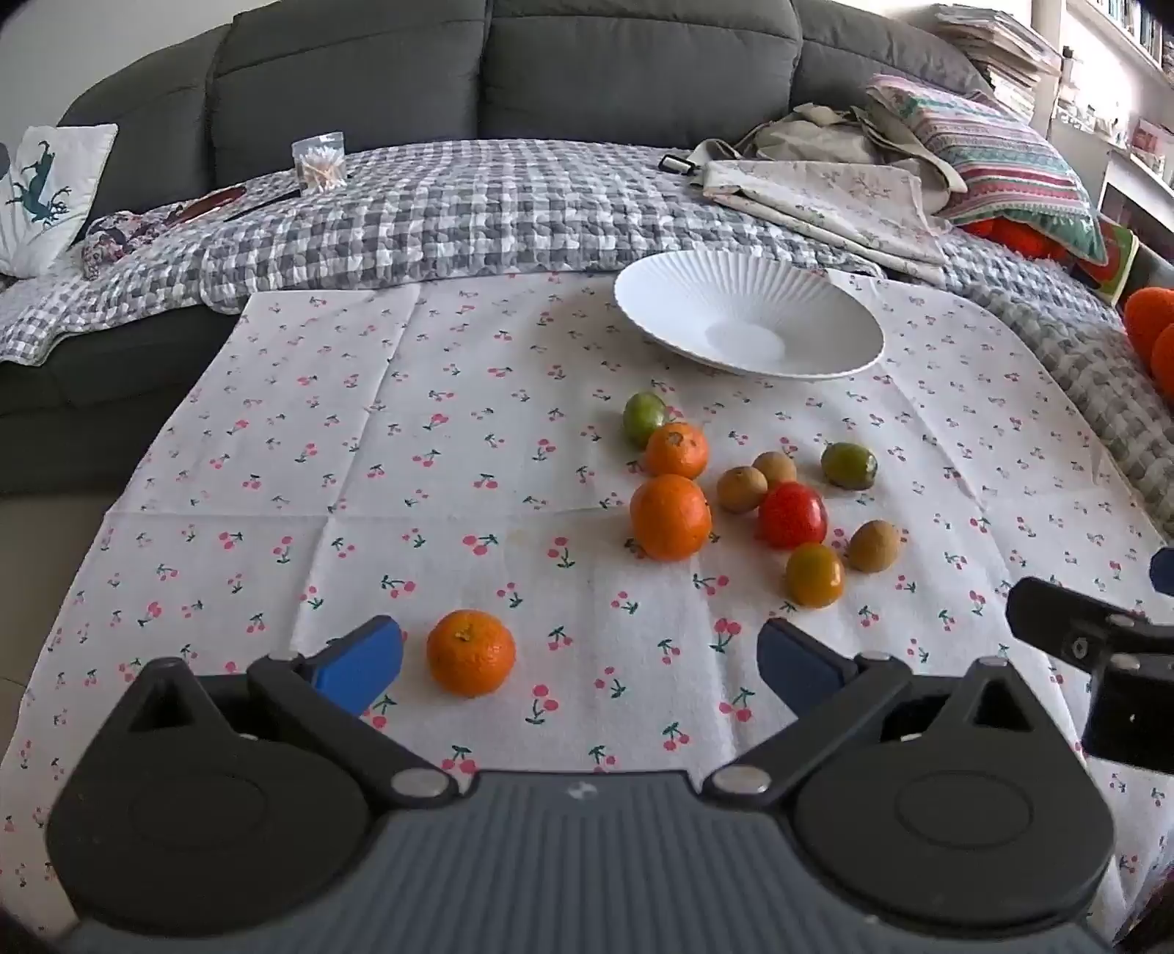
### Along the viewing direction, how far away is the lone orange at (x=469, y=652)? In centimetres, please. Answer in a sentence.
The range from the camera to the lone orange at (x=469, y=652) is 20.2 cm.

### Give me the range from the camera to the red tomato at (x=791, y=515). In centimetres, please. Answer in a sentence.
From where the picture was taken, the red tomato at (x=791, y=515) is about 25.3 cm away.

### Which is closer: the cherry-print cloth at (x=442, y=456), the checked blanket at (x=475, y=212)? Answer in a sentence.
When the cherry-print cloth at (x=442, y=456) and the checked blanket at (x=475, y=212) are compared by distance to the camera, the closer is the cherry-print cloth.

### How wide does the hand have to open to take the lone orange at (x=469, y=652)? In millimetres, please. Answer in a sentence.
The physical width of the lone orange at (x=469, y=652) comes out to 37 mm.

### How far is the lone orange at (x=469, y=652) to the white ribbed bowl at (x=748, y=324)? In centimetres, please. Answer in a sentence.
The distance of the lone orange at (x=469, y=652) from the white ribbed bowl at (x=748, y=324) is about 35.5 cm.

